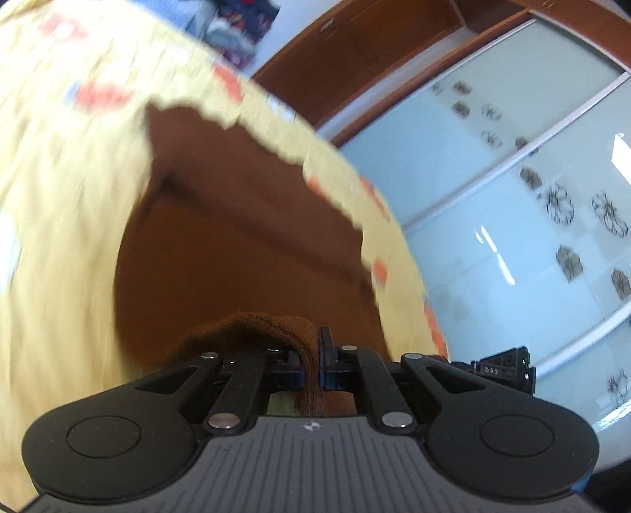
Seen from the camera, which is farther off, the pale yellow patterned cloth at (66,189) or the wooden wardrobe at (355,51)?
Between the pale yellow patterned cloth at (66,189) and the wooden wardrobe at (355,51), the more distant from the lens is the wooden wardrobe.
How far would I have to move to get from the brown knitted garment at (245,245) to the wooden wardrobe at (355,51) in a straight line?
The vector from the brown knitted garment at (245,245) to the wooden wardrobe at (355,51) has a length of 2.648m.
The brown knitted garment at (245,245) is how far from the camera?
The distance from the camera to the brown knitted garment at (245,245) is 0.303m.
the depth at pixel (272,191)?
The camera's distance to pixel (272,191) comes out to 0.402m.
